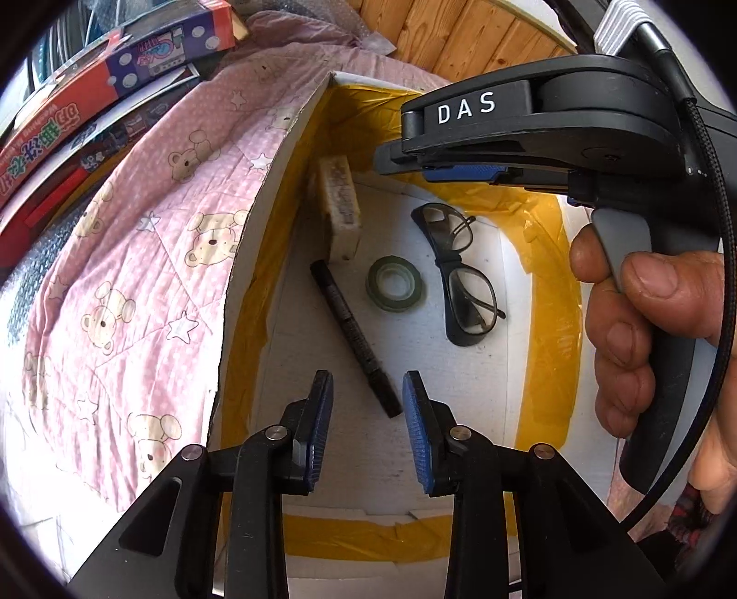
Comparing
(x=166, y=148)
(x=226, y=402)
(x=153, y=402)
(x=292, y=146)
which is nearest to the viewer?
(x=226, y=402)

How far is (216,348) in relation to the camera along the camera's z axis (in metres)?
0.087

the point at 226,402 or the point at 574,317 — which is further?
the point at 574,317

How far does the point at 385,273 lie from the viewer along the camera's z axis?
0.775ft

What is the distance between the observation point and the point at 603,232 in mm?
65

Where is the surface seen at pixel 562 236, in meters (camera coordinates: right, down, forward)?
(0.174, -0.061, 0.201)

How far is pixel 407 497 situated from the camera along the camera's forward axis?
7.42 inches

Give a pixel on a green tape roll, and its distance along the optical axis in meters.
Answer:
(394, 285), 0.236 meters

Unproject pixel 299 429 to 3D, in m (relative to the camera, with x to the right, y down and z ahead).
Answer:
(-0.020, 0.038, 0.079)

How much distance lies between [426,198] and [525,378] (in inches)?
7.92

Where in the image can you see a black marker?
(353, 339)

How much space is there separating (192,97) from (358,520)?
40.4 cm

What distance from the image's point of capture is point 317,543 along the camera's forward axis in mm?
114

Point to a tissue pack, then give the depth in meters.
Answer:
(340, 206), 0.186 meters

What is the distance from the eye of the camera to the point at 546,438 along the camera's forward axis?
0.567ft

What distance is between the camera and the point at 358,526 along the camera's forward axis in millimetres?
147

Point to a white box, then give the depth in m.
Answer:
[259,221], 0.121 m

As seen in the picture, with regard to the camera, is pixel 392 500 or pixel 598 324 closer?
pixel 598 324

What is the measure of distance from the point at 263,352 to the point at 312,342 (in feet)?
0.129

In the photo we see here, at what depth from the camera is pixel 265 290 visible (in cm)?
16.3

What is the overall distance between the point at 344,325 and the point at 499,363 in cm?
15.1
